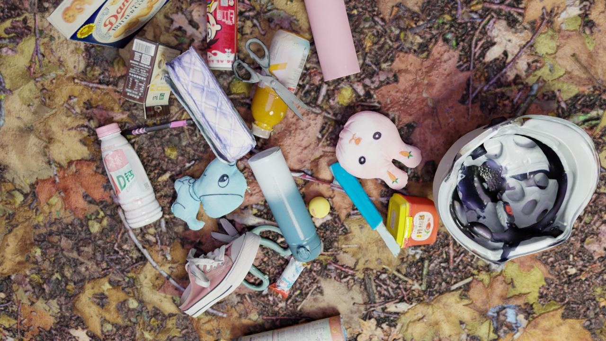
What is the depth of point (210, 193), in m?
0.803
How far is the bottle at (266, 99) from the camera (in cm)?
77.1
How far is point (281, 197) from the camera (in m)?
0.768
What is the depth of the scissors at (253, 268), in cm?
86.1
